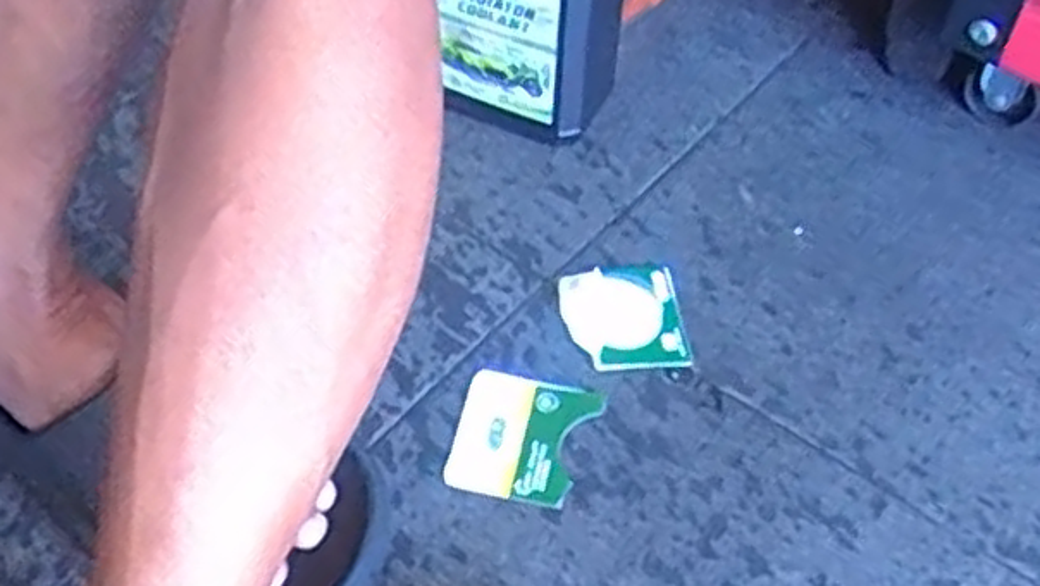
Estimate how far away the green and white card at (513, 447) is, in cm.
54.0
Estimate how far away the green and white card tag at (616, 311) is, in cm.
59.0
